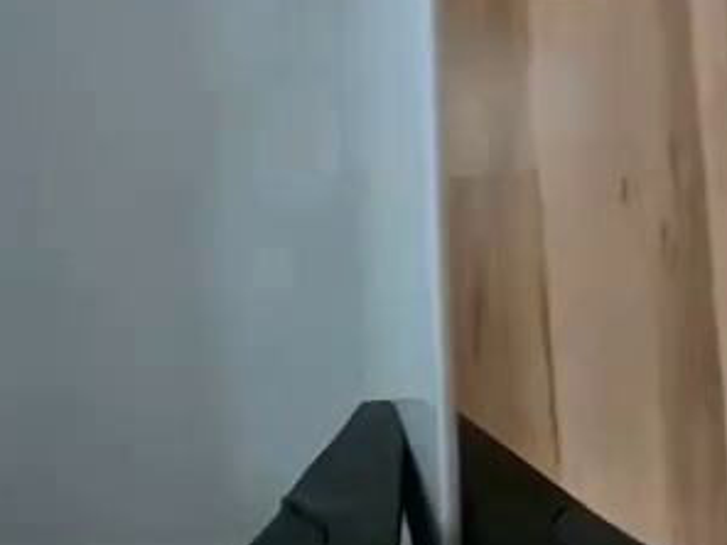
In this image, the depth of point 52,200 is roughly 21.3cm.
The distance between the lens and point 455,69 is 23.3cm.
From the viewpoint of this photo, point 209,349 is 21.0cm away.
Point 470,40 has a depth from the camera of 23.3cm.
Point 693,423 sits 21.7cm from the camera.
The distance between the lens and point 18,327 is 21.3cm.
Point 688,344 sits 21.9cm from the camera.
